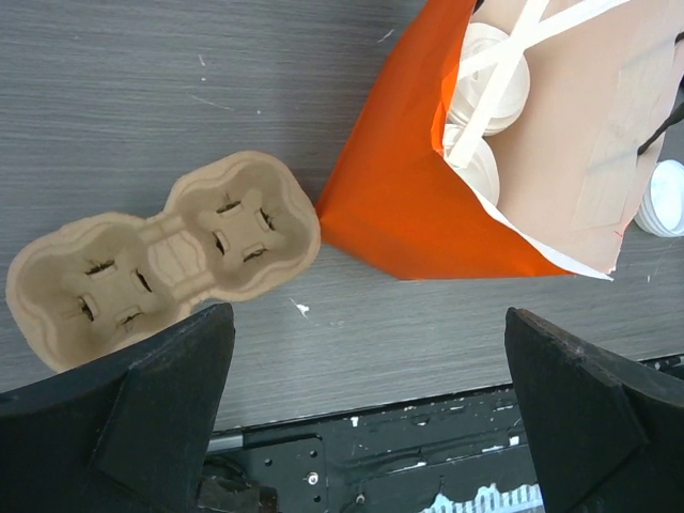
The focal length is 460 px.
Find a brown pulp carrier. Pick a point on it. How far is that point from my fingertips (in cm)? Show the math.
Where the fingertips would meet: pixel (368, 315), depth ≈ 14.9 cm
Brown pulp carrier: pixel (164, 257), depth ≈ 33.1 cm
Ahead = object depth - fingertip depth = 33.1 - 14.9 = 18.2 cm
Right of the fingertips ≈ -15.0 cm
Down from the fingertips ≈ -2.0 cm
Straight-line distance = sqrt(ahead^2 + right^2 + down^2) = sqrt(18.2^2 + (-15.0)^2 + (-2.0)^2) = 23.7 cm
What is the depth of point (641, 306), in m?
0.56
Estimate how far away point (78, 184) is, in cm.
38.3
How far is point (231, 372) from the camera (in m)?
0.41
